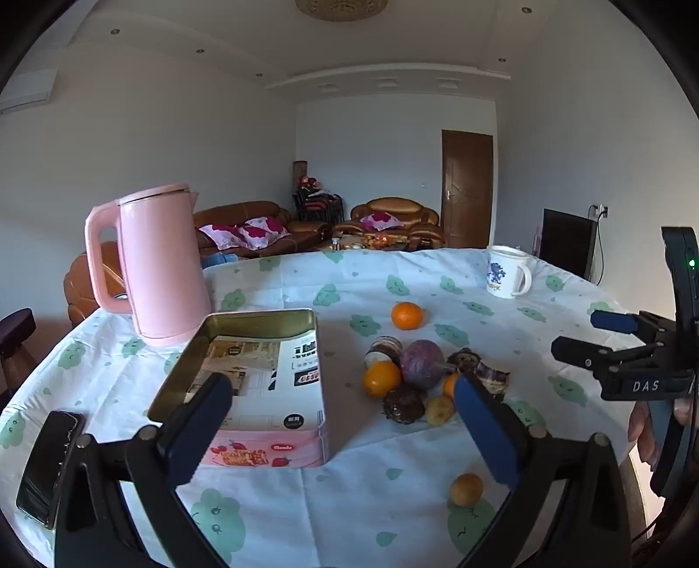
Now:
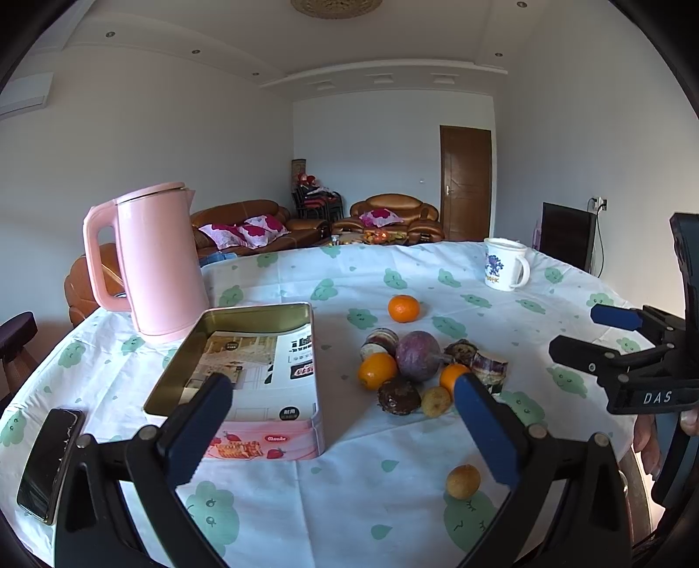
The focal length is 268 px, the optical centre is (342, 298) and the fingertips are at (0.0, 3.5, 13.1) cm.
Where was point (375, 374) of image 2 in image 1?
[380, 383]
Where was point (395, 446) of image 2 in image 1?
[400, 455]
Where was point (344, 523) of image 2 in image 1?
[350, 530]
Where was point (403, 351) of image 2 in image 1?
[408, 360]
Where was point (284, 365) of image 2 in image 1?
[287, 371]
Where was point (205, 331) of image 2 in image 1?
[207, 335]
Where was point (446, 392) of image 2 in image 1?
[450, 401]
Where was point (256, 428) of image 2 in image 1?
[262, 437]
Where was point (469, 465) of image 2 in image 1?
[473, 474]
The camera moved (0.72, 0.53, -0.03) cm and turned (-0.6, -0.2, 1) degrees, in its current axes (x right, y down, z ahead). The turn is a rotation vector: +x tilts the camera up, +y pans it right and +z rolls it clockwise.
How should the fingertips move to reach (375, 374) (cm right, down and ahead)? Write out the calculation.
Same point in image 1: (380, 383)
Lens distortion: small
Corrected for the turn = (380, 383) rotated by (0.6, 0.2, -1) degrees = (382, 379)
Shift in x = 382 - 375 = 7 px, too small to triangulate
Depth by eye ≈ 24.7 cm
Right of the camera ≈ 3.2 cm
Down from the camera ≈ 7.2 cm
From the fingertips = (right, down, depth) - fingertips = (3.2, 7.2, 24.7) - (0.0, 3.5, 13.1) = (3.2, 3.7, 11.6) cm
Between the fingers? no
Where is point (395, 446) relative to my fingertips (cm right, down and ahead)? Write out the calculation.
Same point in image 1: (400, 455)
Lens distortion: too large to triangulate
Depth by eye ≈ 19.2 cm
Right of the camera ≈ 4.4 cm
Down from the camera ≈ 12.1 cm
From the fingertips = (right, down, depth) - fingertips = (4.4, 12.1, 19.2) - (0.0, 3.5, 13.1) = (4.4, 8.6, 6.1) cm
Between the fingers? no
